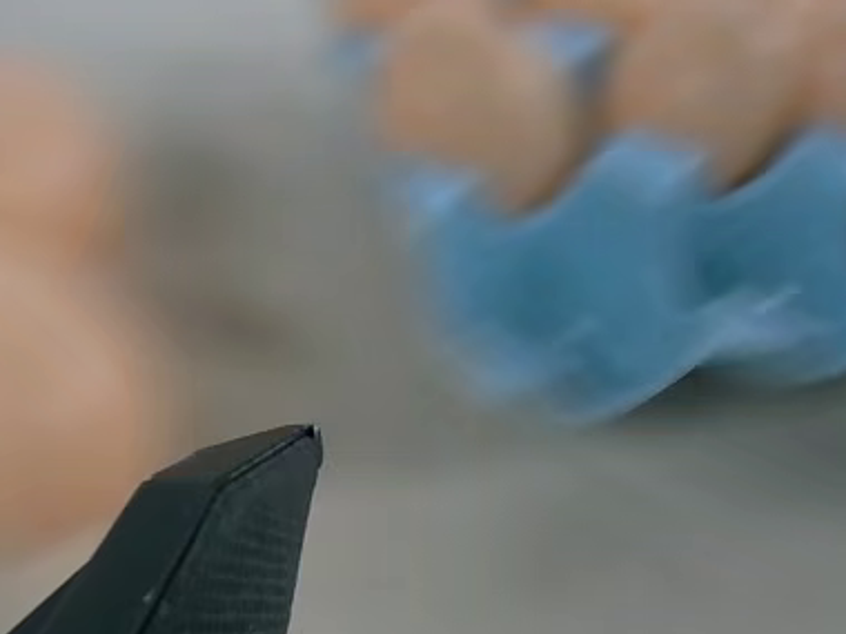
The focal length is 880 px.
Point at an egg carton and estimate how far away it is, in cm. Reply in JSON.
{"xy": [579, 305], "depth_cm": 17.2}
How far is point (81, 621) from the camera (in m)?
0.06
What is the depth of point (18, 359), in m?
0.12
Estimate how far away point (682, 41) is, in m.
0.19
